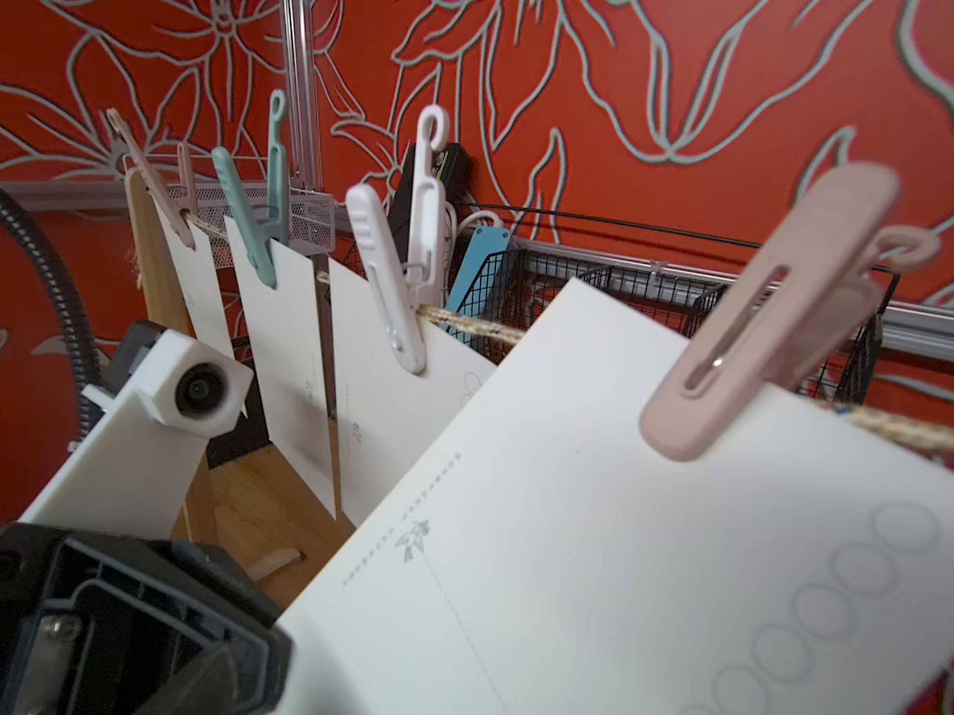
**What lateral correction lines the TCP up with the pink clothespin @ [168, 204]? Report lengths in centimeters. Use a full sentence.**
The off-center distance of the pink clothespin @ [168, 204] from the gripper centerline is 18.4cm to the left.

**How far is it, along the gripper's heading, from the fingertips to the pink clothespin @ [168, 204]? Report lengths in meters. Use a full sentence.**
In the gripper's forward direction, the gap from the tips to the pink clothespin @ [168, 204] measures 0.255m.

